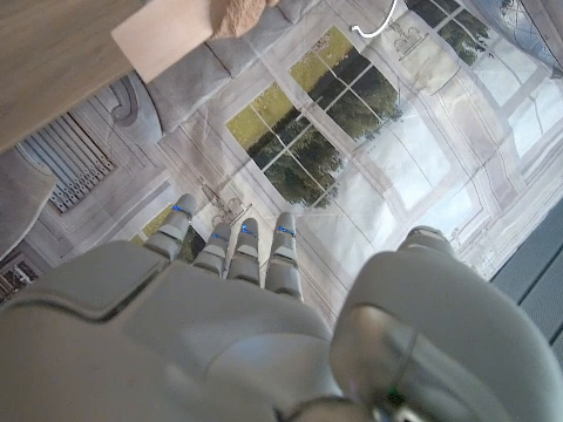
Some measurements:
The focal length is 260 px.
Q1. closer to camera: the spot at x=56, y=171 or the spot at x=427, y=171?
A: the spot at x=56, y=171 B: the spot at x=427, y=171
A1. A

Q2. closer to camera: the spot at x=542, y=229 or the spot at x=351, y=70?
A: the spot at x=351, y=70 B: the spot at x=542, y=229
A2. A

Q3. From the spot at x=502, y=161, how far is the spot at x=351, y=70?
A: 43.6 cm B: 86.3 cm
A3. A

